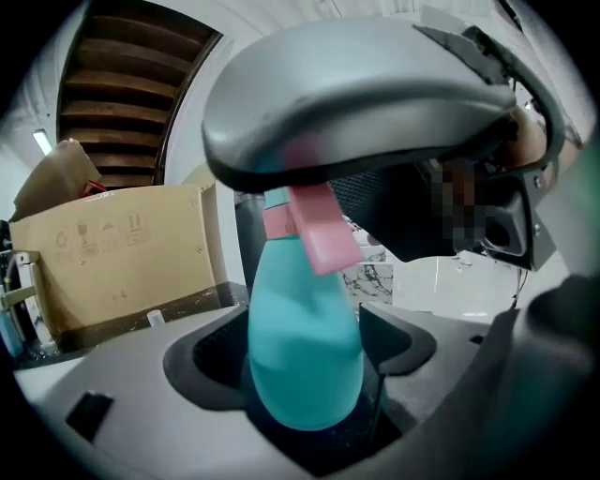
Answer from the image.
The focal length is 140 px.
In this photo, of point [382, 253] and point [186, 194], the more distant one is point [382, 253].
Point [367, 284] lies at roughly 598 mm from the camera.
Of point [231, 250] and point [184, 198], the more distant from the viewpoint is point [231, 250].
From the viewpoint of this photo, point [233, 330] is 64 mm away.
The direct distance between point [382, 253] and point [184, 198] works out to 1042 mm.
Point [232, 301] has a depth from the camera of 272 mm.
